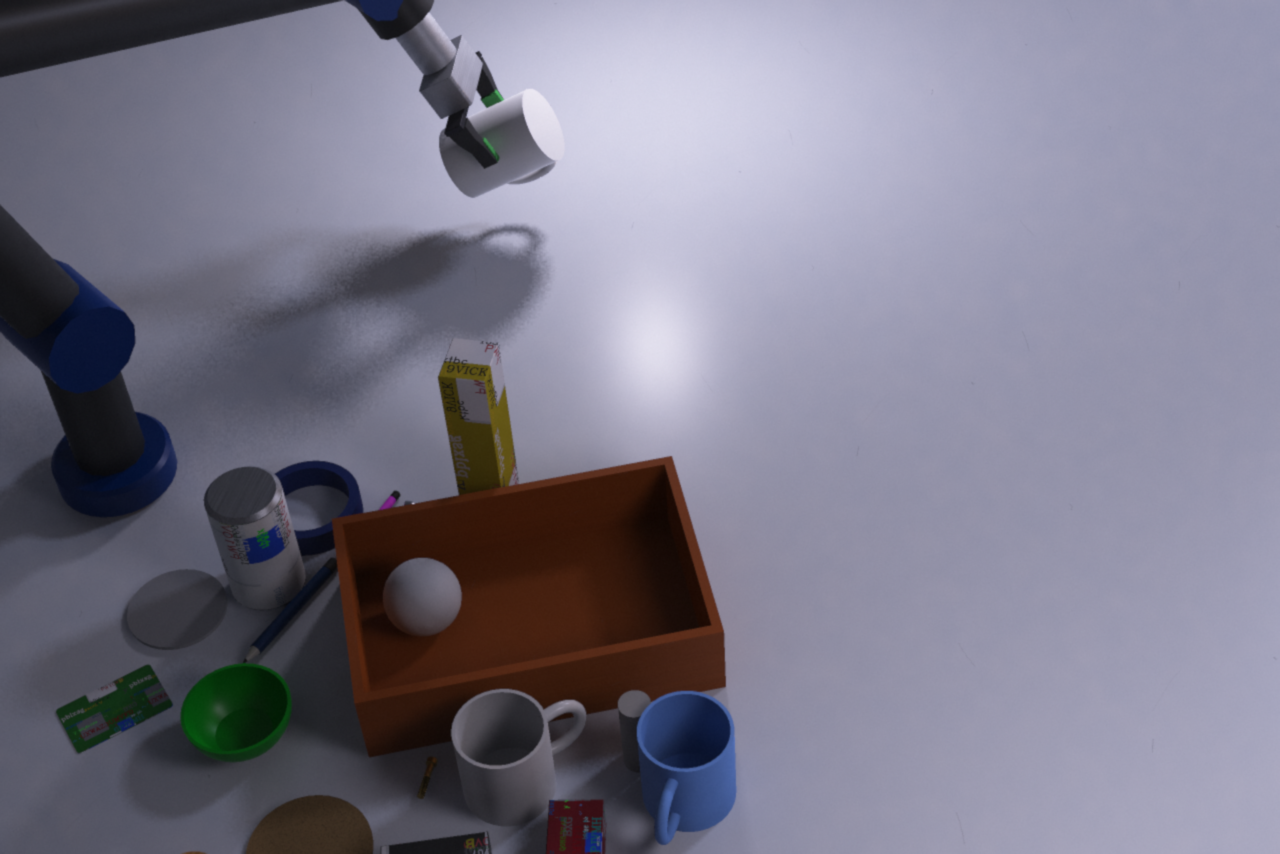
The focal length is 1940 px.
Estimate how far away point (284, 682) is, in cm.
160.1
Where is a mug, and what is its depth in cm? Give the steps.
Pixel: (504, 741)
Edge pixels: (501, 825), (524, 693)
Apparent span = sqrt((524 - 501)^2 + (825 - 693)^2) = 134 px
True span ≈ 10.5 cm
Depth = focal length * true span / apparent span = 1940 * 10.5 / 134 = 152.0 cm
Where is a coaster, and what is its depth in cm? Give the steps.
Pixel: (177, 609)
Edge pixels: (129, 625), (225, 593)
Apparent span = sqrt((225 - 129)^2 + (625 - 593)^2) = 101 px
True span ≈ 8.6 cm
Depth = focal length * true span / apparent span = 1940 * 8.6 / 101 = 165.2 cm
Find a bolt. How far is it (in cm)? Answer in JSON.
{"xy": [427, 776], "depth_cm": 156.5}
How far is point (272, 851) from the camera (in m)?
1.528
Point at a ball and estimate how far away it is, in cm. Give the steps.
Pixel: (422, 597)
Edge pixels: (394, 624), (449, 569)
Apparent span = sqrt((449 - 394)^2 + (624 - 569)^2) = 78 px
True span ≈ 6.5 cm
Depth = focal length * true span / apparent span = 1940 * 6.5 / 78 = 161.7 cm
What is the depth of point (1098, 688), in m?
1.599
